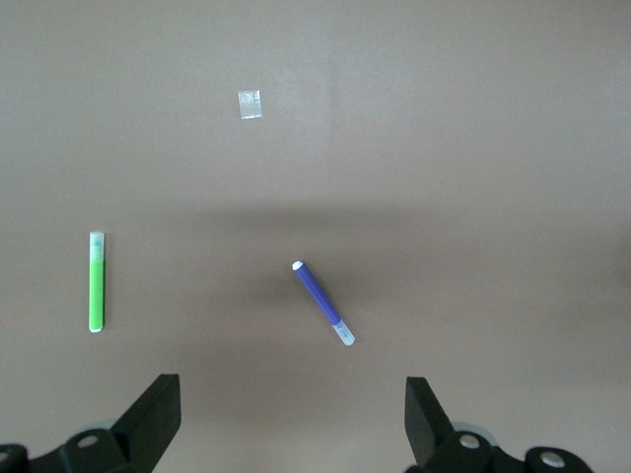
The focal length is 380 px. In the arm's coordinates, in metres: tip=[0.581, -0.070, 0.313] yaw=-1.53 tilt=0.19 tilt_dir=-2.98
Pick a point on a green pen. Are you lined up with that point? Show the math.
Green pen: at (97, 236)
Going straight down, the gripper lands at: (303, 221)
Offset right in the image ~ -0.258 m
Offset up in the image ~ -0.013 m
Image right, in the arm's axes = (cos(yaw), sin(yaw)) = (cos(-1.53), sin(-1.53)) = (0.041, -0.999)
Image up, in the arm's axes = (-sin(yaw), cos(yaw)) = (0.999, 0.041)
Move = offset right * image right + offset up * image up = -0.258 * (0.041, -0.999) + (-0.013) * (0.999, 0.041) = (-0.024, 0.257) m
Goal = tip + move = (0.581, -0.070) + (-0.024, 0.257) = (0.557, 0.187) m
Length of the move = sqrt((-0.024)**2 + 0.257**2) = 0.258 m
Lined up (within 0.02 m)? 0.258 >= 0.02, so no
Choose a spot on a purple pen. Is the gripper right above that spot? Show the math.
Purple pen: at (299, 266)
Going straight down, the gripper lands at: (303, 221)
Offset right in the image ~ -0.007 m
Offset up in the image ~ -0.056 m
Image right, in the arm's axes = (cos(yaw), sin(yaw)) = (cos(-1.53), sin(-1.53)) = (0.041, -0.999)
Image up, in the arm's axes = (-sin(yaw), cos(yaw)) = (0.999, 0.041)
Move = offset right * image right + offset up * image up = -0.007 * (0.041, -0.999) + (-0.056) * (0.999, 0.041) = (-0.056, 0.005) m
Goal = tip + move = (0.581, -0.070) + (-0.056, 0.005) = (0.525, -0.065) m
Length of the move = sqrt((-0.056)**2 + 0.005**2) = 0.056 m
Lined up (within 0.02 m)? 0.056 >= 0.02, so no
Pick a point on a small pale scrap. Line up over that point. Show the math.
Small pale scrap: at (248, 98)
Going straight down, the gripper lands at: (303, 221)
Offset right in the image ~ -0.060 m
Offset up in the image ~ 0.146 m
Image right, in the arm's axes = (cos(yaw), sin(yaw)) = (cos(-1.53), sin(-1.53)) = (0.041, -0.999)
Image up, in the arm's axes = (-sin(yaw), cos(yaw)) = (0.999, 0.041)
Move = offset right * image right + offset up * image up = -0.060 * (0.041, -0.999) + 0.146 * (0.999, 0.041) = (0.143, 0.066) m
Goal = tip + move = (0.581, -0.070) + (0.143, 0.066) = (0.724, -0.004) m
Length of the move = sqrt(0.143**2 + 0.066**2) = 0.157 m
Lined up before the move (within 0.02 m)? 0.157 >= 0.02, so no
